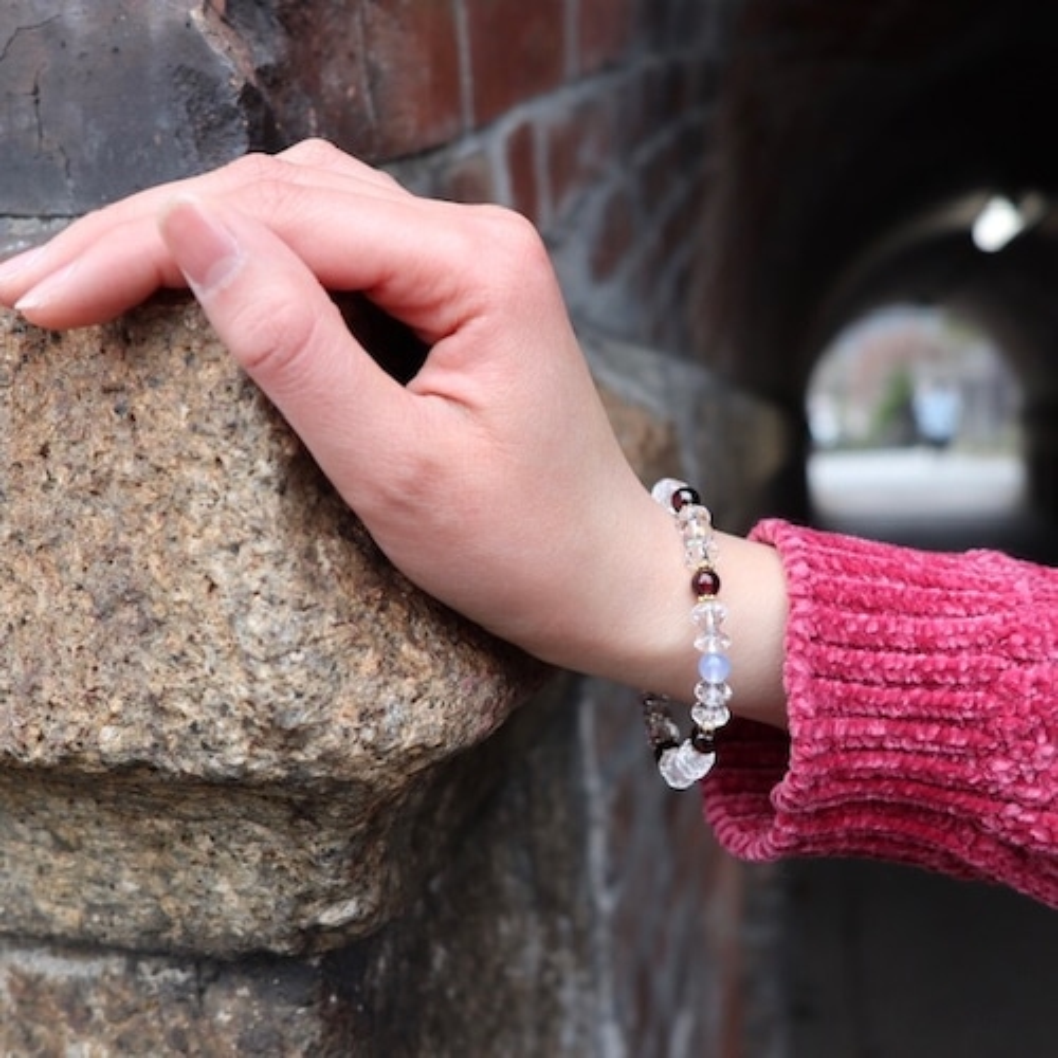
Query: How far is the bracelet at (707, 642) from where the picture was taken? I need it in mm. Return JSON.
Result: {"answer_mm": 447}
Query: How far is the spot at pixel (130, 405) from where the picture was taken? I need it in mm. Return JSON.
Result: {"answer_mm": 414}
Query: How far is the spot at pixel (923, 682) from where the picture was taken? I need it in mm. Return JSON.
Result: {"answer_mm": 455}
Query: How far is the spot at pixel (53, 39) from where the picture was taken? I need it in mm. Return JSON.
Result: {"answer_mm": 439}
Query: How far is the spot at pixel (81, 280) from where the picture was taken? I need it in mm. Return JSON.
Result: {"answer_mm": 393}
Query: For the log: distance between the spot at pixel (53, 39) and the bracelet at (707, 642)? I need it in mm. Return JSON.
Result: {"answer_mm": 194}
Query: If you measured straight from the spot at pixel (923, 682) to the spot at pixel (81, 280) with a ruler, what would you get? I need it in mm. Return JSON.
Result: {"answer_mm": 204}
